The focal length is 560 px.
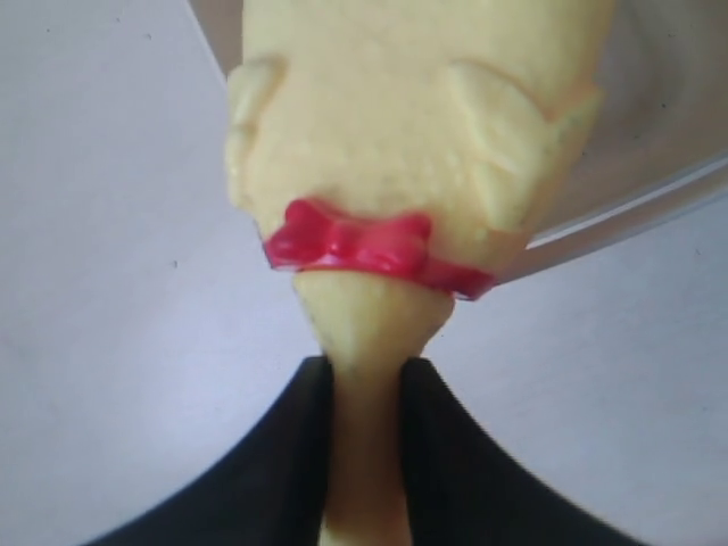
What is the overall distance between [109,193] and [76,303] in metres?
0.075

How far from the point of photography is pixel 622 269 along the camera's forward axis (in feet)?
0.903

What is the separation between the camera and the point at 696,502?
0.274m

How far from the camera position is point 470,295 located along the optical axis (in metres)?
0.108

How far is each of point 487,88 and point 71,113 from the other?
33.1cm

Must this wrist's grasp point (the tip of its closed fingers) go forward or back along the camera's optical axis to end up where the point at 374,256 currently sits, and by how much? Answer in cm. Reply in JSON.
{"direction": "back", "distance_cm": 2.1}

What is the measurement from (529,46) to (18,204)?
0.371m

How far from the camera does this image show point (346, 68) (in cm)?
10.6

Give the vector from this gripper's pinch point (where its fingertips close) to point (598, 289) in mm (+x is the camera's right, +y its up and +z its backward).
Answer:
(115, 11, -159)

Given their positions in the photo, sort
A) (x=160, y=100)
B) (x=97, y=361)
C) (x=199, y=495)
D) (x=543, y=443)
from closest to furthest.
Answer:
(x=199, y=495)
(x=543, y=443)
(x=160, y=100)
(x=97, y=361)

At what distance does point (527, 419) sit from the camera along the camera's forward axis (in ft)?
0.962

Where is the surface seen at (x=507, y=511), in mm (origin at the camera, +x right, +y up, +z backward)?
(17, -31, -66)

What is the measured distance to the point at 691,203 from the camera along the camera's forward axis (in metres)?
0.265

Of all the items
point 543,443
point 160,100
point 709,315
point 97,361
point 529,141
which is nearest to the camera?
point 529,141

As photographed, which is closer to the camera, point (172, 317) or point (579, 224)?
point (579, 224)

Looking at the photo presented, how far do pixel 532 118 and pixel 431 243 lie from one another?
2.9 cm

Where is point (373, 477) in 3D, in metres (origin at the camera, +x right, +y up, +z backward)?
(0.002, -0.042, -0.103)

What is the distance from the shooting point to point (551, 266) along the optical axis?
284mm

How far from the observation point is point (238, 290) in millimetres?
332

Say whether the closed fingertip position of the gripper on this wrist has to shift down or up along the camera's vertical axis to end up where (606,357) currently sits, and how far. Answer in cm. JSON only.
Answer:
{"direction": "down", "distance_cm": 2.3}

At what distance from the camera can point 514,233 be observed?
0.104 meters

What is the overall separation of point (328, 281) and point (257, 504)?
44 mm

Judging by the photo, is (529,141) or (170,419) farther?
(170,419)

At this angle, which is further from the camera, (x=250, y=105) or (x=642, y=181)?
(x=642, y=181)

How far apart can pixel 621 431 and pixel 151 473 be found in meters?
0.278

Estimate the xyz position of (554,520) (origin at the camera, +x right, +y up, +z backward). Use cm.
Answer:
(2.2, -3.1, -6.4)

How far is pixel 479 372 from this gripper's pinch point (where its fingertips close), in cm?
19.1
